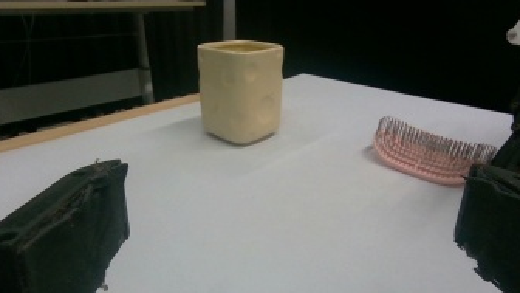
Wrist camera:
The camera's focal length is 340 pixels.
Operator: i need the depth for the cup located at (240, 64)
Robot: The distance between the lens and the cup located at (240, 64) is 35.7 cm.
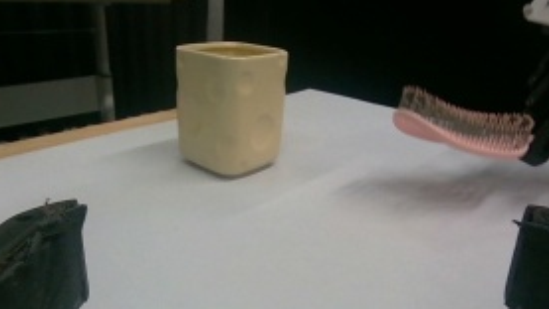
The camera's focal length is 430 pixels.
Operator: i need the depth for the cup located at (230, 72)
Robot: The distance between the lens and the cup located at (230, 72) is 35.2 cm.
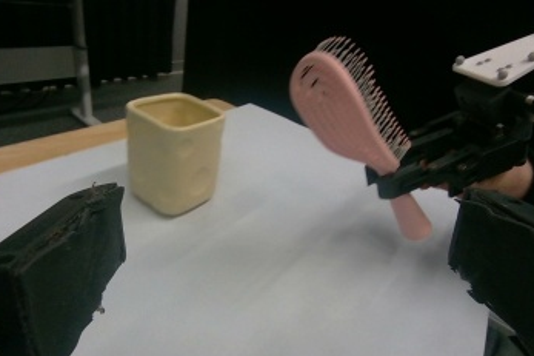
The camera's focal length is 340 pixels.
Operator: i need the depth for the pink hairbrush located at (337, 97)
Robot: The distance between the lens and the pink hairbrush located at (337, 97) is 24.5 cm.
